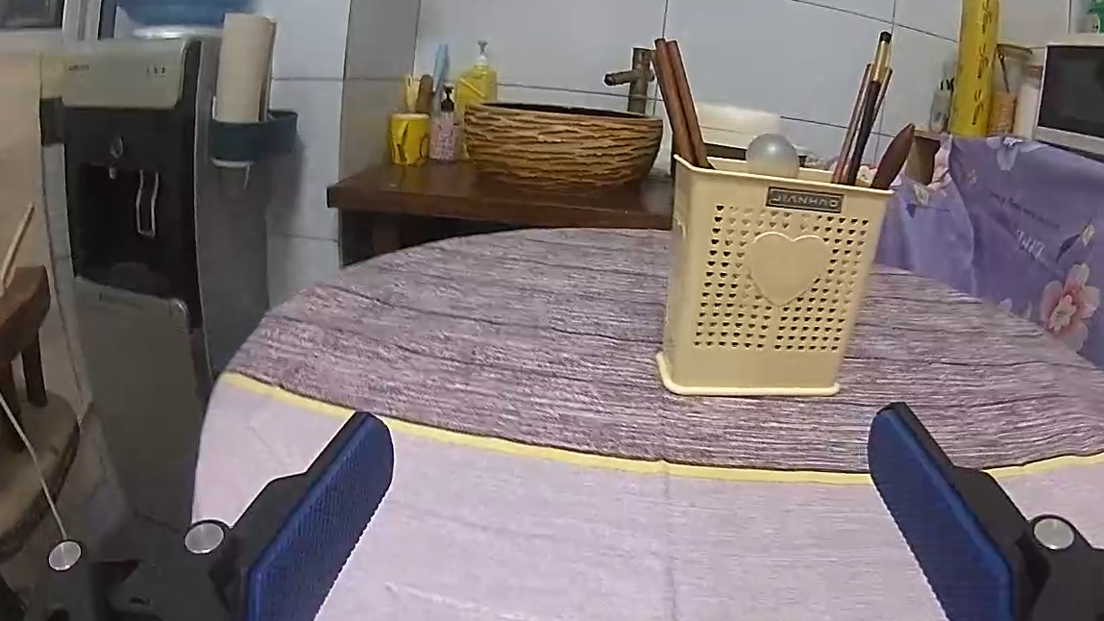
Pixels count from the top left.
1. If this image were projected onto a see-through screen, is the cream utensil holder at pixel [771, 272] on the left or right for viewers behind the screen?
Left.
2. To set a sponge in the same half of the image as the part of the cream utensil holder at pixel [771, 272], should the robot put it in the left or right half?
Right.
